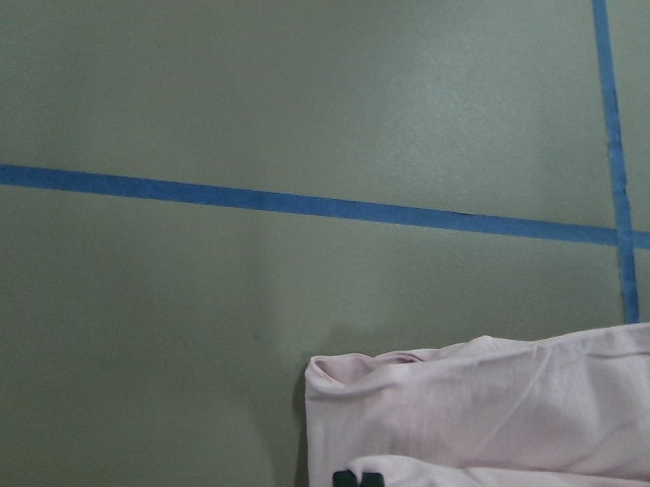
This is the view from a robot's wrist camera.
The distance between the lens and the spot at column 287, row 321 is 8.8in.
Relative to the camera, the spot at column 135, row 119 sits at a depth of 9.3in.
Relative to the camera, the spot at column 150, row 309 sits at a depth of 8.5in.
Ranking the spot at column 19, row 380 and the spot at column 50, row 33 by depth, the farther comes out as the spot at column 50, row 33.
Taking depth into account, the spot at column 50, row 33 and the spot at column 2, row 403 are 7.1in apart.
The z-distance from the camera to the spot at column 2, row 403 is 7.9in.
